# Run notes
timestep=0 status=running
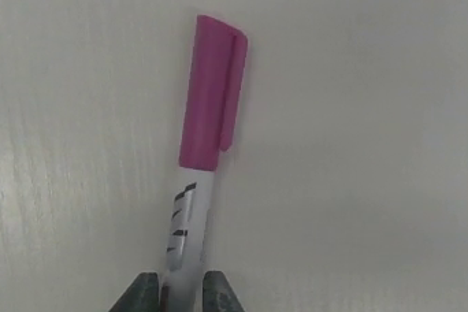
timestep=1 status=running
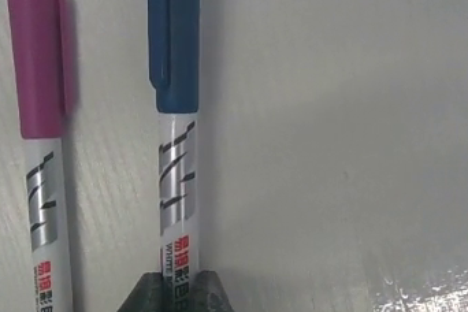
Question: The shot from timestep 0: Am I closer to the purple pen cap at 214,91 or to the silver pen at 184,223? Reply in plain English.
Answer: closer: the silver pen

